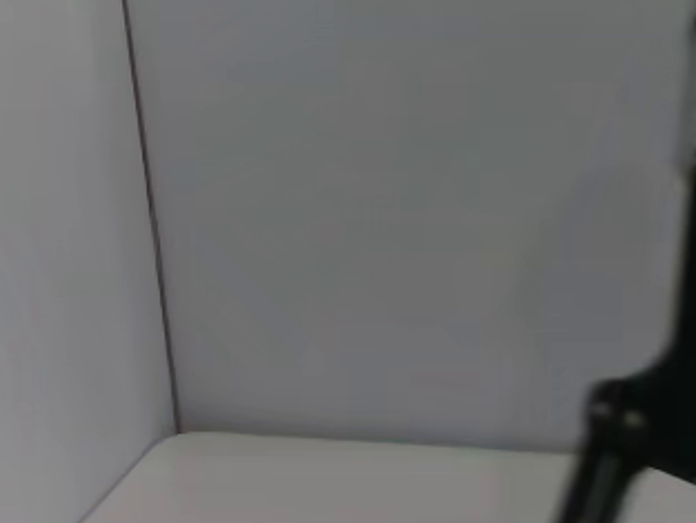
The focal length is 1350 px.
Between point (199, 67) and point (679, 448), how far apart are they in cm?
46.1

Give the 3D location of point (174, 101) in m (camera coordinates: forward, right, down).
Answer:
(0.815, -0.103, -0.096)

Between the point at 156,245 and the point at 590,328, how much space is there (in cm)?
27.3

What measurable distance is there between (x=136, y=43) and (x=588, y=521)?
0.46 m

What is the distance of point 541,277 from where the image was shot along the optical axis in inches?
31.83

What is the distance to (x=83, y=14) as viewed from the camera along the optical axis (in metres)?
0.75

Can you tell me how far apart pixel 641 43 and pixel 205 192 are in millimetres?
278

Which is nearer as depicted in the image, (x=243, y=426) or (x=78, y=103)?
(x=78, y=103)

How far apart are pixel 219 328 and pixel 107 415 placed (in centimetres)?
9.5

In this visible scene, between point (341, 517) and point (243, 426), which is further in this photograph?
point (243, 426)

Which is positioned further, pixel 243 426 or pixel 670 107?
pixel 243 426

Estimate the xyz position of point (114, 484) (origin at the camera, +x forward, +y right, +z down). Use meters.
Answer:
(0.824, -0.136, 0.131)

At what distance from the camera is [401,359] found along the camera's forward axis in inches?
33.44

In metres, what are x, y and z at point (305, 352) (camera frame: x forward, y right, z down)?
(0.863, -0.026, 0.057)

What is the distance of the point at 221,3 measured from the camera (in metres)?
0.78

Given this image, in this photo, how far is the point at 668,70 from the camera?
746 mm

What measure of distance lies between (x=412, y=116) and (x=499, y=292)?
12.1 centimetres

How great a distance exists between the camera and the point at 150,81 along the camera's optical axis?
813 millimetres

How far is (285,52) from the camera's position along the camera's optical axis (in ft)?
2.58

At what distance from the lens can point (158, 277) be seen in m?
0.86

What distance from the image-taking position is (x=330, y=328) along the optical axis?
85.3 centimetres
